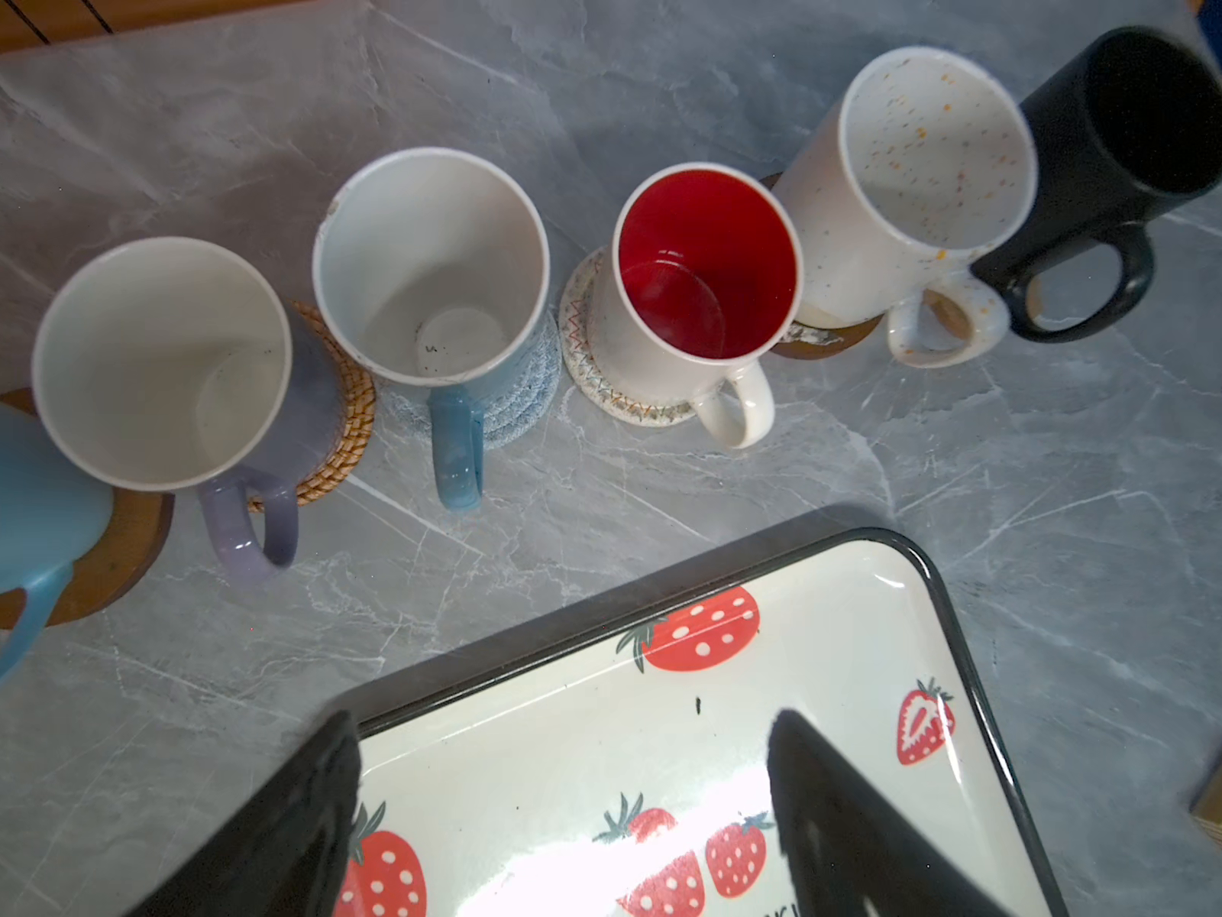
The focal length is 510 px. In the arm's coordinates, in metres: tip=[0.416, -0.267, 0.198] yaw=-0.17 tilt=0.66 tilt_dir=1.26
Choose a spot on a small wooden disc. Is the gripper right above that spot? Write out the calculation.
Small wooden disc: pixel (119, 558)
Where the gripper would land: (523, 619)
Gap right in the picture ≈ -0.195 m
Gap up in the picture ≈ 0.030 m
Picture right, in the arm's axes = (cos(yaw), sin(yaw)) = (cos(-0.17), sin(-0.17)) = (0.986, -0.169)
Picture up, in the arm's axes = (-sin(yaw), cos(yaw)) = (0.169, 0.986)
Move = gap right * picture right + gap up * picture up = -0.195 * (0.986, -0.169) + 0.030 * (0.169, 0.986) = (-0.187, 0.063) m
New position = tip + move = (0.416, -0.267) + (-0.187, 0.063) = (0.229, -0.204) m
Distance to move = sqrt((-0.187)^2 + 0.063^2) = 0.197 m
Lined up (within 0.02 m)? 0.197 >= 0.02, so no
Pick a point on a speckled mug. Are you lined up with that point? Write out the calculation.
Speckled mug: pixel (908, 186)
Where the gripper would land: (523, 619)
Gap right in the picture ≈ 0.199 m
Gap up in the picture ≈ 0.212 m
Picture right, in the arm's axes = (cos(yaw), sin(yaw)) = (cos(-0.17), sin(-0.17)) = (0.986, -0.169)
Picture up, in the arm's axes = (-sin(yaw), cos(yaw)) = (0.169, 0.986)
Move = gap right * picture right + gap up * picture up = 0.199 * (0.986, -0.169) + 0.212 * (0.169, 0.986) = (0.232, 0.175) m
New position = tip + move = (0.416, -0.267) + (0.232, 0.175) = (0.648, -0.092) m
Distance to move = sqrt(0.232^2 + 0.175^2) = 0.291 m
Lined up (within 0.02 m)? 0.291 >= 0.02, so no
